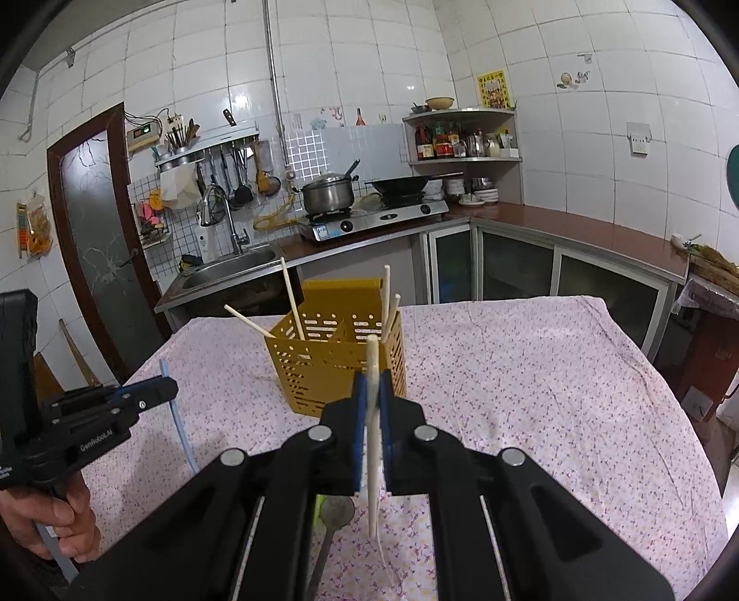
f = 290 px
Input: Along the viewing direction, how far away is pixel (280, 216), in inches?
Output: about 59.6 inches
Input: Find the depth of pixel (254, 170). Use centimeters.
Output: about 133.9 centimeters
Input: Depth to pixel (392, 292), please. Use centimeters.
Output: about 142.3 centimeters
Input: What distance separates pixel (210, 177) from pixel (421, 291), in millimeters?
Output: about 1307 millimeters
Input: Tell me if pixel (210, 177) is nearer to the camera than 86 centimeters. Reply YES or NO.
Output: NO
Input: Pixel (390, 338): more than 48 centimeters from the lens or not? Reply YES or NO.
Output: NO
